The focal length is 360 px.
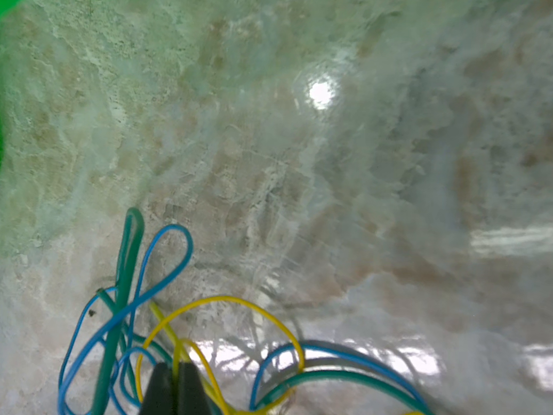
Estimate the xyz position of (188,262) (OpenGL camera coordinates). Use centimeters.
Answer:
(-3.8, -2.2, -15.2)

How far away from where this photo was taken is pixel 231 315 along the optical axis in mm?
152

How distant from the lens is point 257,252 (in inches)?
5.67

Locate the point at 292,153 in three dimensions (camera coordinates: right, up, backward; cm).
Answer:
(0.4, 1.8, -13.3)

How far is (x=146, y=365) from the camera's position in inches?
6.60

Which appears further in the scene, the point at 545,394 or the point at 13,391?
the point at 13,391

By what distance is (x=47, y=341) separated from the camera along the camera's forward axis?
0.185 meters

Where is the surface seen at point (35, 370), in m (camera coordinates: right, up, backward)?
(-0.142, -0.092, -0.192)

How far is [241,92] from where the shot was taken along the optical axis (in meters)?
0.133

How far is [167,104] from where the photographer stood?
14.0 cm

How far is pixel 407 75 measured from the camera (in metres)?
0.121

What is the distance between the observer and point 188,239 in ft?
0.491

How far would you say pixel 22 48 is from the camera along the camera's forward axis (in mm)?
150

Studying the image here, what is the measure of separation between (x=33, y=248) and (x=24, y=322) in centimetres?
4.7

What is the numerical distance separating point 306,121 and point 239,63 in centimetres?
3.2

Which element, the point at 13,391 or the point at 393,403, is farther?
the point at 13,391

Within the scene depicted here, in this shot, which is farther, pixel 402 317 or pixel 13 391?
pixel 13 391

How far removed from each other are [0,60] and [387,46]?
0.182 metres

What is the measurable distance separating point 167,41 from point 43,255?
12.7cm

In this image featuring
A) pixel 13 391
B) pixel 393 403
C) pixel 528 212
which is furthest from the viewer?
pixel 13 391

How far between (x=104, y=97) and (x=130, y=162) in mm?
30

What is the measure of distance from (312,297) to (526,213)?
6.6 centimetres

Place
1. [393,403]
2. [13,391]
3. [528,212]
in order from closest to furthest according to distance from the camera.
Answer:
[528,212] < [393,403] < [13,391]
